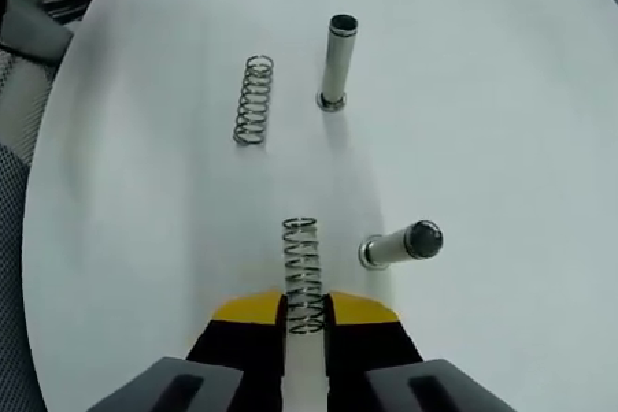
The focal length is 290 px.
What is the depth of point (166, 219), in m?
0.136
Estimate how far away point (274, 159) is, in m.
0.147
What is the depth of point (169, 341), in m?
0.114
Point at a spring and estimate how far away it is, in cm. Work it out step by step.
Location: (303, 273)
Opposite edges: (285, 277), (319, 275)
Size in the image = √((319 - 285)² + (277 - 275)²) = 34 px
True size ≈ 1.6 cm
Distance from the camera = focal length × true size / size in the image = 290 × 1.6 / 34 = 13.6 cm
